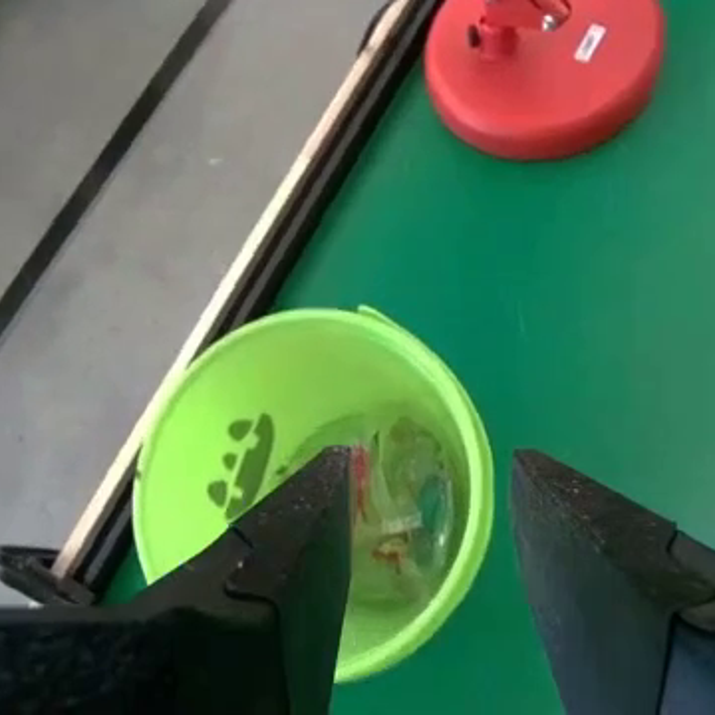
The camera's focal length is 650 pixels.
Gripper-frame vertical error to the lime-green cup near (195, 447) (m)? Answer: 0.086 metres down
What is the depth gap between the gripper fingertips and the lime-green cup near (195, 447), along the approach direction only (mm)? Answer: About 177 millimetres
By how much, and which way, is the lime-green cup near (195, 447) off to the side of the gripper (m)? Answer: 0.096 metres to the left
